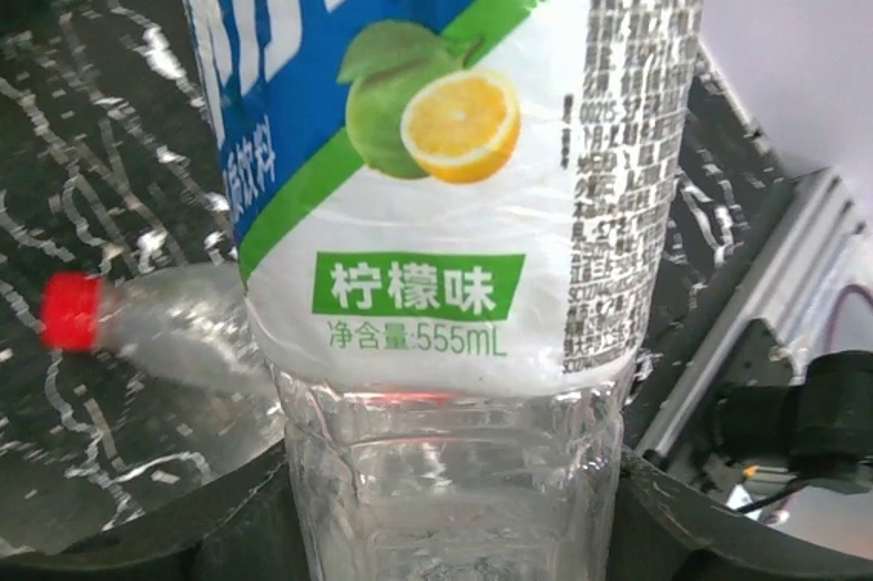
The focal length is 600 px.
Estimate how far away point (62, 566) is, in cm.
5.4
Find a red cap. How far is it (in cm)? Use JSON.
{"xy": [71, 298], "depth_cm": 24.6}
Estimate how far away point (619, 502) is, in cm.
10.7
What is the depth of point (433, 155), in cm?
6.3
